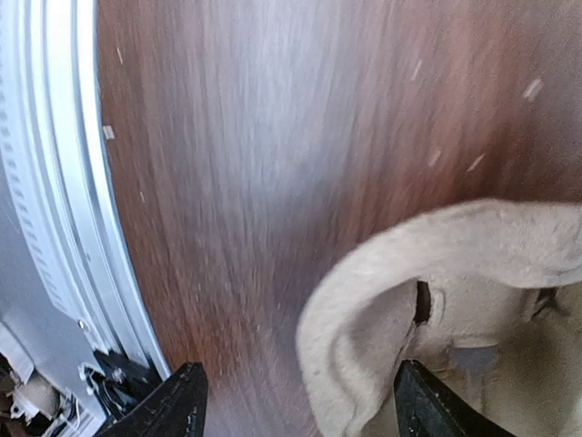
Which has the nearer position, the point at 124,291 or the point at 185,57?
the point at 185,57

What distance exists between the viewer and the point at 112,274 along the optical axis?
14.9 centimetres

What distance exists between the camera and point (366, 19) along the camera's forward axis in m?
0.07

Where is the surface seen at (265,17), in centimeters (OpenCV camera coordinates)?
(-0.9, -5.6, 7.5)

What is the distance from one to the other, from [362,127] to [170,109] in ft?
0.21

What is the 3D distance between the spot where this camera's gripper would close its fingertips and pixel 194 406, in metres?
0.04

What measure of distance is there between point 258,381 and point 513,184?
14.8 centimetres

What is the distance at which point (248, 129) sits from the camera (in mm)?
91

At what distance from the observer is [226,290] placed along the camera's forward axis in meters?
0.12

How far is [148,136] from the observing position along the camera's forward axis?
10.3 cm

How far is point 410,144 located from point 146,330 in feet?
0.56

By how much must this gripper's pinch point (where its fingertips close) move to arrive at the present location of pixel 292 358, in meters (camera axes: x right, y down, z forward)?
(-0.003, 0.010, 0.038)

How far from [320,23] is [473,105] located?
1.82 inches

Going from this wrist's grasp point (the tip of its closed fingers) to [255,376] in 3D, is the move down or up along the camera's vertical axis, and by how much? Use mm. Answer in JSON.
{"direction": "down", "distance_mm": 29}

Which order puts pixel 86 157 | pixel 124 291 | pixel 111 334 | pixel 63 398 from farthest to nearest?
pixel 63 398 → pixel 111 334 → pixel 124 291 → pixel 86 157

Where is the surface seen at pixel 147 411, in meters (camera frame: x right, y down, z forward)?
(-0.037, 0.049, 0.061)

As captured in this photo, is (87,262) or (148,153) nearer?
(148,153)

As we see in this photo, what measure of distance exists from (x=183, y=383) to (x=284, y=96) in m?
0.09

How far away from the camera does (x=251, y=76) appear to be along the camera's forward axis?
84mm

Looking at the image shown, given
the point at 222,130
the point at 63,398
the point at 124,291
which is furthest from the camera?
the point at 63,398

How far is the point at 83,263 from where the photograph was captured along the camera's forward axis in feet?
0.51

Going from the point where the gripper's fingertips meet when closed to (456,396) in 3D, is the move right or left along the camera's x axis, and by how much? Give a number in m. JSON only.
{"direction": "right", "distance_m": 0.041}

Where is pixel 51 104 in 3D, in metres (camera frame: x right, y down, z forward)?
(-0.121, -0.056, 0.113)

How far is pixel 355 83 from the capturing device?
0.250 feet

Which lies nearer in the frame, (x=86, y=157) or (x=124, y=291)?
(x=86, y=157)

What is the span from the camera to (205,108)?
0.303 feet

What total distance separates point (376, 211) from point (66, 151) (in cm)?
14.4
